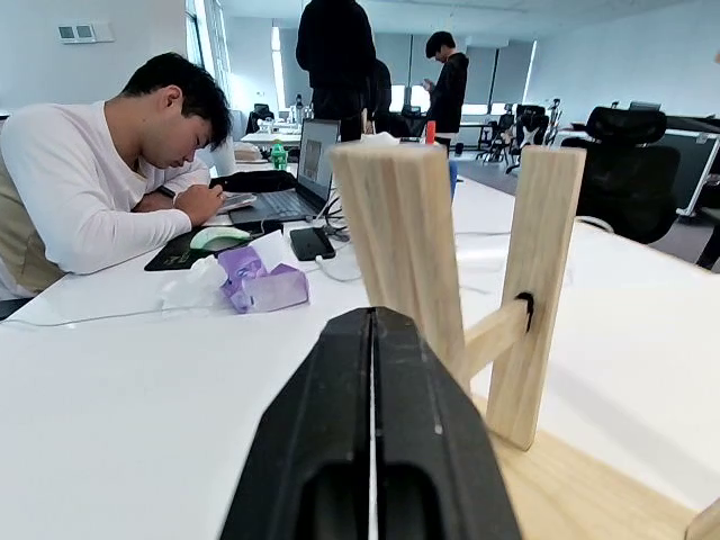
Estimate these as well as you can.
- What's the depth to the surface at (694, 470)? Don't use digits.
- twenty-seven centimetres
- Guess how far the surface at (143, 437) is from the lens. Don't use digits.
- thirty centimetres
- Quick one: depth of the surface at (214, 420)? Don't use digits.
- thirty-two centimetres
- Could you figure out which of the surface at (88, 115) and the surface at (626, 394) is farther away?
- the surface at (88, 115)
- Pick the farther one: the surface at (98, 268) or the surface at (222, 299).
- the surface at (98, 268)
